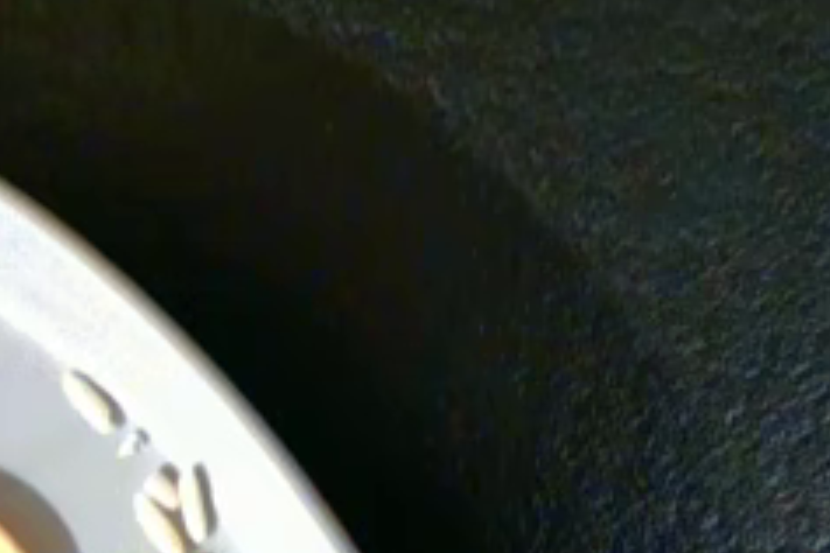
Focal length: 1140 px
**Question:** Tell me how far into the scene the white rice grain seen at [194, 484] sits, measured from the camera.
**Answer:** 99 millimetres.

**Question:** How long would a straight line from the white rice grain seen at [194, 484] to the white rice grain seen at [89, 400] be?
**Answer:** 12 millimetres.

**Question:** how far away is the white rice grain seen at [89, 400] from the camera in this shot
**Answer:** 101 millimetres.

